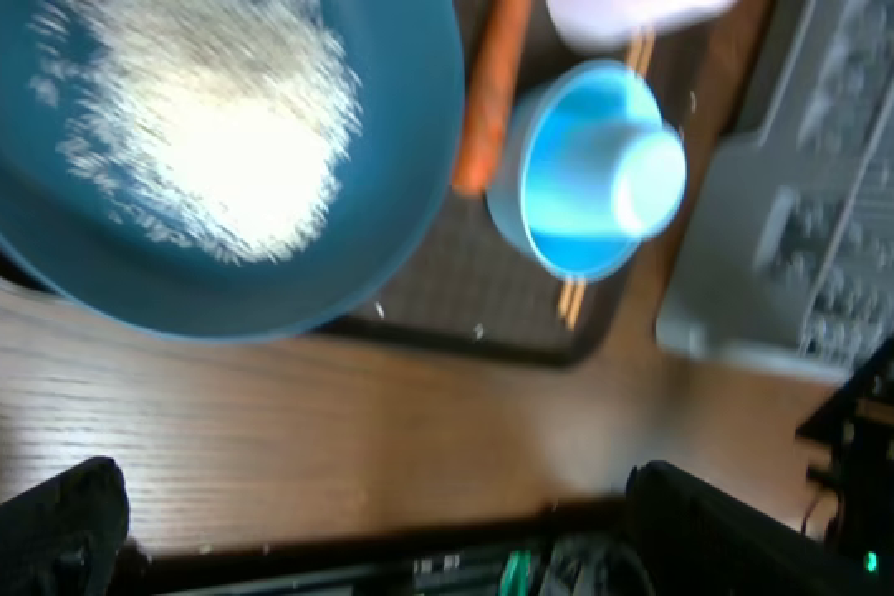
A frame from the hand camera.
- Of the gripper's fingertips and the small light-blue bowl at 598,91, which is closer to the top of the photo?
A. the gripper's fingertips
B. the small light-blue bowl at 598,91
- B
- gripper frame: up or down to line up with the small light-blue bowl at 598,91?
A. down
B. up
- B
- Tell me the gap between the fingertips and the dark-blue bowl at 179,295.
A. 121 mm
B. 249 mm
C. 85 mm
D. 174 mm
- D
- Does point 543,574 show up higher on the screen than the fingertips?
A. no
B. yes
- A
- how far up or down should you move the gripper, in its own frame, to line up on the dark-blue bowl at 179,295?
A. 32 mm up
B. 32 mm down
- B
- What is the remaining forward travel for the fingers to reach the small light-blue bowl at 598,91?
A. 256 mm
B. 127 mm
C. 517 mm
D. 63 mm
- A
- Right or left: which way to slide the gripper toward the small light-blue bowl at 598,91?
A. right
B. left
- A
